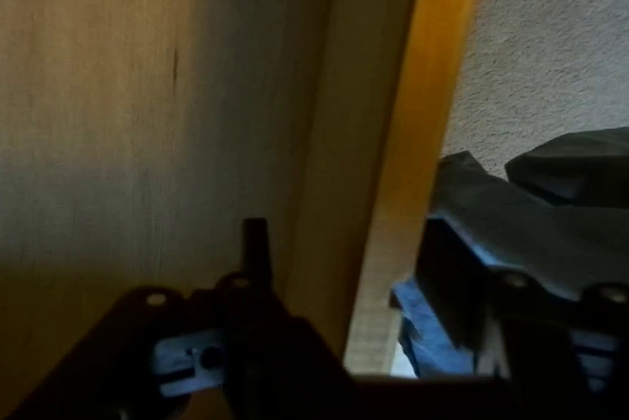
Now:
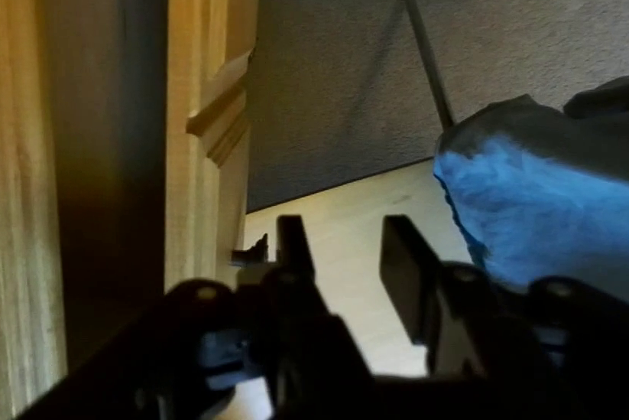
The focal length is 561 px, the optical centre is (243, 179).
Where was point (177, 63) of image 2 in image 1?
moved
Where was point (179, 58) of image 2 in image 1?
moved
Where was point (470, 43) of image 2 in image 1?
hidden
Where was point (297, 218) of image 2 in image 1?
on the gripper
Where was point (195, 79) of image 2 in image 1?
moved
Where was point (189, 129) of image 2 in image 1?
moved
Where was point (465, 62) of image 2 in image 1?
hidden
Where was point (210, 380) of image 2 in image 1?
on the gripper
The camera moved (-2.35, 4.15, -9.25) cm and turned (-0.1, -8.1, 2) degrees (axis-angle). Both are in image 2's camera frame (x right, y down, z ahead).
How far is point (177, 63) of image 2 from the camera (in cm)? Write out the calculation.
In image 1: it moved, so can't triangulate
Estimated depth ≈ 19.9 cm
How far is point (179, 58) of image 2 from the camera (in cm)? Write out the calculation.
In image 1: it moved, so can't triangulate
Estimated depth ≈ 19.8 cm
